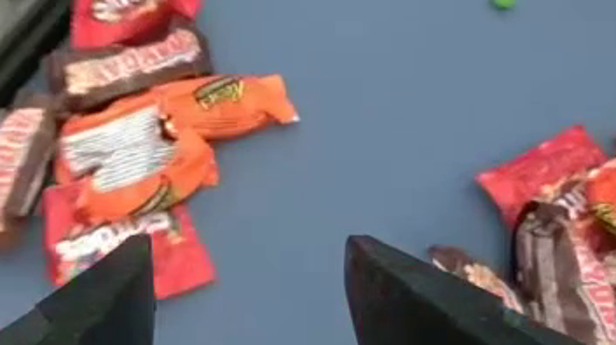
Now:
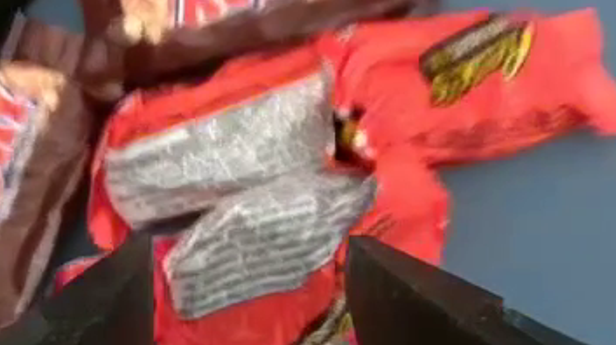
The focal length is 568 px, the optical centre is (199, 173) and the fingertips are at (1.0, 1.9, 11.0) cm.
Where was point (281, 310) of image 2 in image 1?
[138, 189]
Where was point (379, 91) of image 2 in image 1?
[177, 107]
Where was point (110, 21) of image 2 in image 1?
[62, 87]
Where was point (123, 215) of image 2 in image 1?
[70, 167]
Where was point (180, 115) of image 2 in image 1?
[94, 123]
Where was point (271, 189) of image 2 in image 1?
[134, 147]
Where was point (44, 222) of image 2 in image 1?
[37, 168]
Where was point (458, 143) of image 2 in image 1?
[214, 127]
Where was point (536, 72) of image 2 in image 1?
[248, 98]
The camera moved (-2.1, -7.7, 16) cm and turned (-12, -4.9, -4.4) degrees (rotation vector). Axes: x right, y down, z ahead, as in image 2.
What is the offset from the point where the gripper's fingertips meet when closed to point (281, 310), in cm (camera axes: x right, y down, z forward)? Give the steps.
In image 1: (138, 189)
Lens distortion: small
With the camera's turn undone = (138, 189) rotated by (12, 4.9, 4.4) degrees = (190, 66)
Shift in y = 66 - 310 = -244 px
Pixels from centre = 66 - 173 = -107 px
Depth = (focal length * move down - pixels from centre * move ahead) / shift = (568 * (-7.7) - (-107) * 16) / (-244) = (-4373.6 - (-1712)) / (-244) = -2661.6 / (-244) = 10.9 cm
Right of the camera = (x - centre x) * depth / focal length = (281 - 199) * 10.9 / 568 = 1.6 cm
Down from the camera = (y - centre y) * depth / focal length = (310 - 173) * 10.9 / 568 = 2.6 cm
From the fingertips = (right, down, depth) - fingertips = (1.6, 2.6, 10.9) - (1.0, 1.9, 11.0) = (0.6, 0.7, -0.1) cm
Between the fingers? yes
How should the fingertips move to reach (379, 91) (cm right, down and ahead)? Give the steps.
In image 1: (177, 107)
Lens distortion: small
With the camera's turn undone = (177, 107) rotated by (12, 4.9, 4.4) degrees = (236, -18)
Shift in x = 236 - 379 = -143 px
Pixels from centre = 236 - 199 = 37 px
Depth = (focal length * move right - pixels from centre * move ahead) / shift = (568 * (-2.1) - 37 * 16) / (-143) = (-1192.8 - 592) / (-143) = -1784.8 / (-143) = 12.5 cm
Right of the camera = (x - centre x) * depth / focal length = (379 - 199) * 12.5 / 568 = 4.0 cm
Down from the camera = (y - centre y) * depth / focal length = (91 - 173) * 12.5 / 568 = -1.8 cm
From the fingertips = (right, down, depth) - fingertips = (4.0, -1.8, 12.5) - (1.0, 1.9, 11.0) = (3.0, -3.7, 1.5) cm
Between the fingers? no
